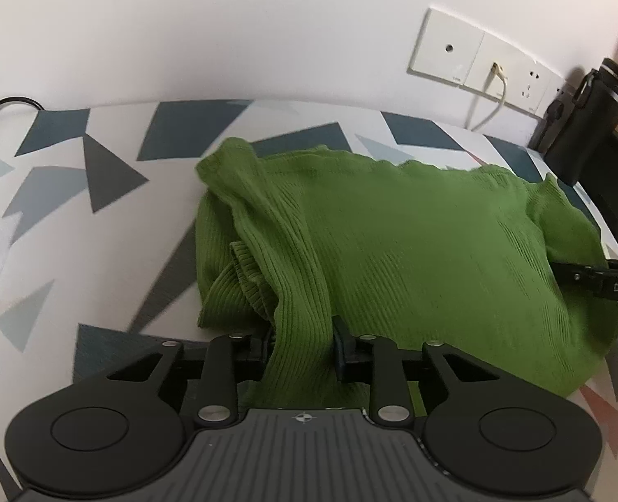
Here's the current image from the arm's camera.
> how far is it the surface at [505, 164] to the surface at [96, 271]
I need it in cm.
Close to 47.5 cm.
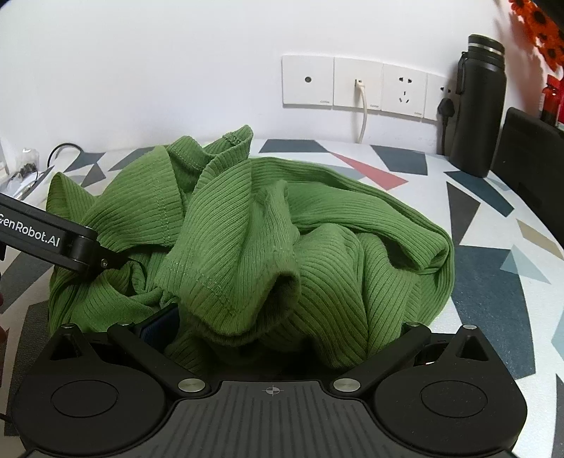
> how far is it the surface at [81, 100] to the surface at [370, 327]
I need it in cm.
Close to 68.0 cm.
